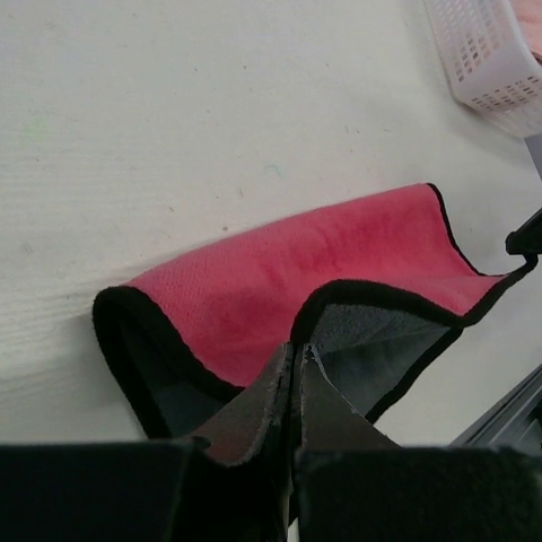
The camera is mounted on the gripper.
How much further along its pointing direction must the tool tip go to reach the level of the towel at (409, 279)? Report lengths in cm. About 13.4 cm along the axis.
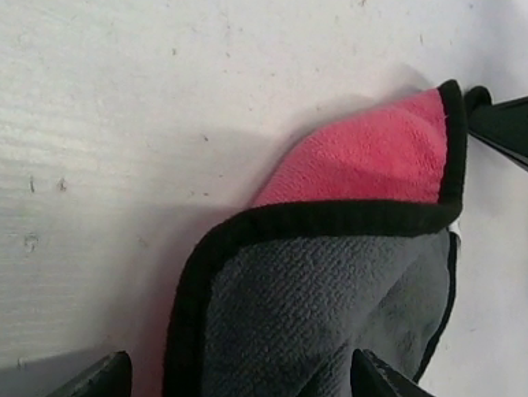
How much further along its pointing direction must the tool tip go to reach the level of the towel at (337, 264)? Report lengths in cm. About 3.3 cm along the axis.
